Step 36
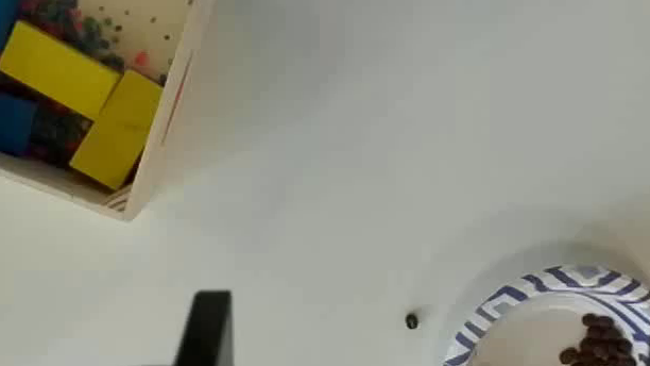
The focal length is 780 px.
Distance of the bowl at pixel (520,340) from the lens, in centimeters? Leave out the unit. 48.9
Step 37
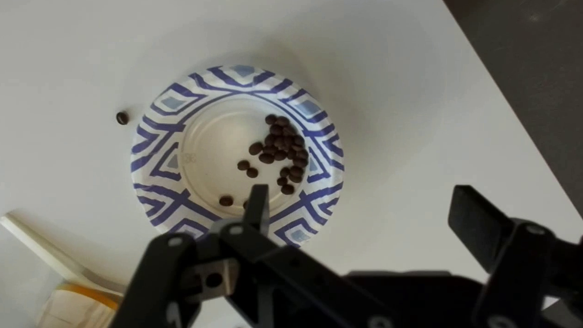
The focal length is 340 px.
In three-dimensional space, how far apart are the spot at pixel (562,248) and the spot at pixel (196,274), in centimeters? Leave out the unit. 12.5
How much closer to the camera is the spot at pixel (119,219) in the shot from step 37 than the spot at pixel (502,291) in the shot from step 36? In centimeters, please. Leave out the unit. 16.0
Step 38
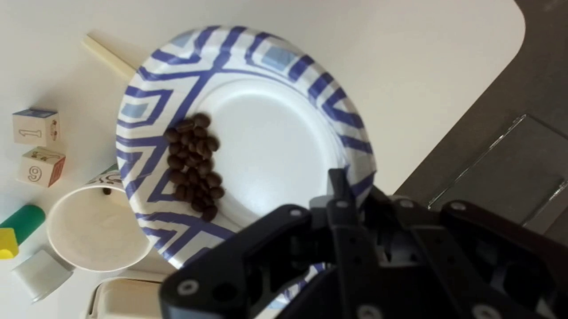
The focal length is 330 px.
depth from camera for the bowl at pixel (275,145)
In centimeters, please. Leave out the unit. 20.7
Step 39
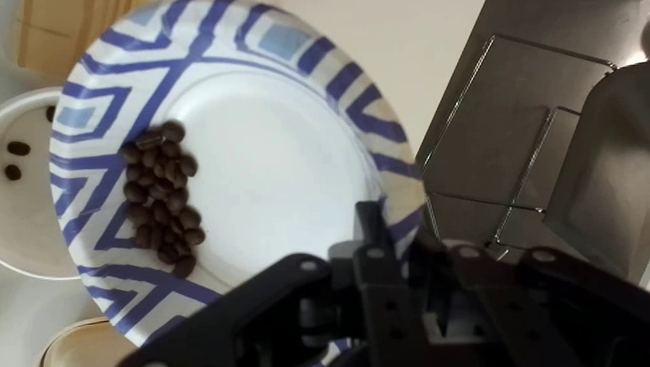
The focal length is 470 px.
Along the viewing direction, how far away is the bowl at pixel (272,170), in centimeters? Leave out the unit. 20.2
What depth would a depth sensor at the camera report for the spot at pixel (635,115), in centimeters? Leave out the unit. 138.3
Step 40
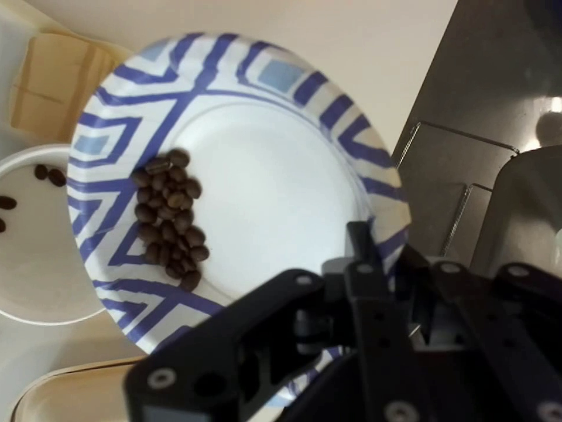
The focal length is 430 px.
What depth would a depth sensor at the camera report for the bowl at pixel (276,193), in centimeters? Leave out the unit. 20.3
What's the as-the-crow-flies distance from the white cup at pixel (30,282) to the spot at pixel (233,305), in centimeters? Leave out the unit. 19.3
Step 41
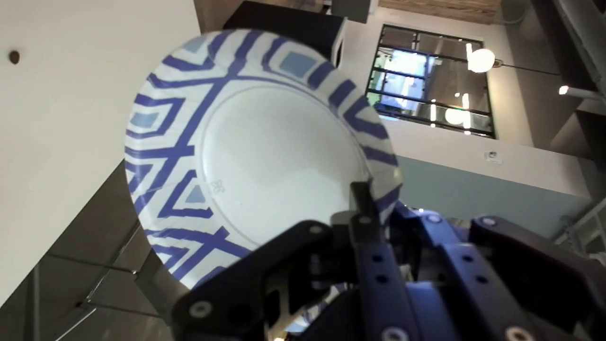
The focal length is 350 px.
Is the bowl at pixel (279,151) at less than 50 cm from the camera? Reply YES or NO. YES
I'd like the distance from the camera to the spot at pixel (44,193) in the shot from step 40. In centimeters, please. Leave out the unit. 30.2
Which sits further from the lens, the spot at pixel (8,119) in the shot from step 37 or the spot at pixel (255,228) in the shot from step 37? spot at pixel (8,119) in the shot from step 37
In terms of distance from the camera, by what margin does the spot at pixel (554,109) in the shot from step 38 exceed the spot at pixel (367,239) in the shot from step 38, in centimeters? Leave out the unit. 132.2
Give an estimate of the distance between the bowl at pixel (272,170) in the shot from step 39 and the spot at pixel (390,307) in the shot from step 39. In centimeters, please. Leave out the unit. 11.3
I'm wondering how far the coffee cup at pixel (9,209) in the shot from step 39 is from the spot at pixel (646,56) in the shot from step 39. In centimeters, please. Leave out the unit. 262.6
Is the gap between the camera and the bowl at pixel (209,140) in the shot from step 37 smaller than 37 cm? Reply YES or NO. YES
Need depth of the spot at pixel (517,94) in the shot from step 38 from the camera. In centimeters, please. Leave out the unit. 136.7
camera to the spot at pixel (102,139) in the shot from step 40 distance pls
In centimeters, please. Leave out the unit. 18.9
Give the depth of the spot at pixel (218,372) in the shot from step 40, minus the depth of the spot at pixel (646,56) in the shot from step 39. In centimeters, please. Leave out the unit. -214.4
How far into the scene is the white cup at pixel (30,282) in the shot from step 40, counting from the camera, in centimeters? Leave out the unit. 25.1
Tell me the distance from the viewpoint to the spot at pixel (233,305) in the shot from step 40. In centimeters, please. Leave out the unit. 11.1
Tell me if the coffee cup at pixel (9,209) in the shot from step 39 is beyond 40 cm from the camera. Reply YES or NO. NO
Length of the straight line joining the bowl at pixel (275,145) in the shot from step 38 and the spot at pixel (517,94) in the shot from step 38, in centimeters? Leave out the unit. 153.8
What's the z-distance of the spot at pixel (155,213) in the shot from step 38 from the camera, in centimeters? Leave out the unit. 21.2
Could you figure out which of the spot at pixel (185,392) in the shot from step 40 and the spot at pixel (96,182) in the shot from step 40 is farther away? spot at pixel (96,182) in the shot from step 40
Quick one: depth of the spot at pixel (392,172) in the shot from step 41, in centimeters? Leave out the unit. 13.9
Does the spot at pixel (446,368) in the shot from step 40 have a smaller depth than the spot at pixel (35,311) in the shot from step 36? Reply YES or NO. YES
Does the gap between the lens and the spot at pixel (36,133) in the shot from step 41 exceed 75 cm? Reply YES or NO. NO
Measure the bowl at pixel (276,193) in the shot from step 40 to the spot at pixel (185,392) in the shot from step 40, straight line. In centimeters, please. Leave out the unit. 12.8
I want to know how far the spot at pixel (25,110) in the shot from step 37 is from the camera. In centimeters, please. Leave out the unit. 25.6
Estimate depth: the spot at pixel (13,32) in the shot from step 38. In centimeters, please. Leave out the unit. 32.7
